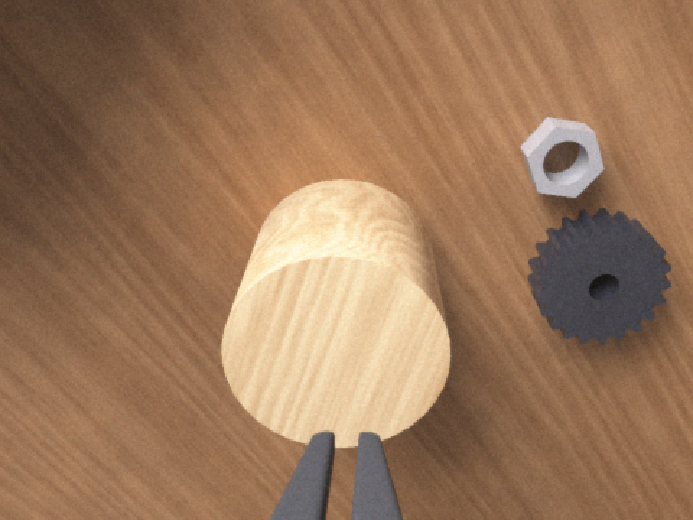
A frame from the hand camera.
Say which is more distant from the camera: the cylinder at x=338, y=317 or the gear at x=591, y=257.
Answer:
gear
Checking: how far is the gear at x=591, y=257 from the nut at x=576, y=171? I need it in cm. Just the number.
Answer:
2.5
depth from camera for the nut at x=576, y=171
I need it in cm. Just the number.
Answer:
19.3
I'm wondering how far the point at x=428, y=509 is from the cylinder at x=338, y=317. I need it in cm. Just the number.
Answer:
13.0
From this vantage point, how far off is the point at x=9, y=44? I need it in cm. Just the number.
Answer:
18.9
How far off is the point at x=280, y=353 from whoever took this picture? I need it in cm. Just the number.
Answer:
16.7
